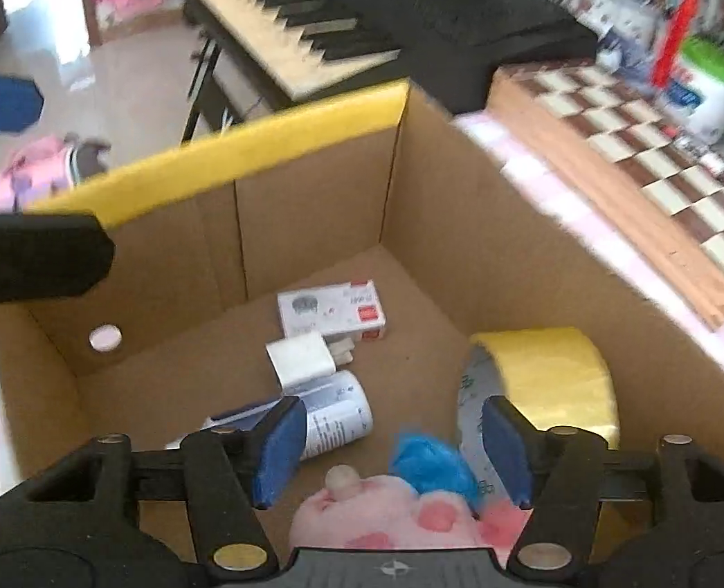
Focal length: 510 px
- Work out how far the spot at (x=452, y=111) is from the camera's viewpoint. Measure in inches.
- 17.3 inches.
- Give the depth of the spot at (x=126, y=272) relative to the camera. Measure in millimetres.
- It's roughly 223 millimetres from the lens.
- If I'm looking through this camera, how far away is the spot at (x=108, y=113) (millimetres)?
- Maybe 1663 millimetres.
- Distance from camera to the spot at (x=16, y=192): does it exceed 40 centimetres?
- yes
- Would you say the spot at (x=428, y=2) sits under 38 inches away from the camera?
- yes
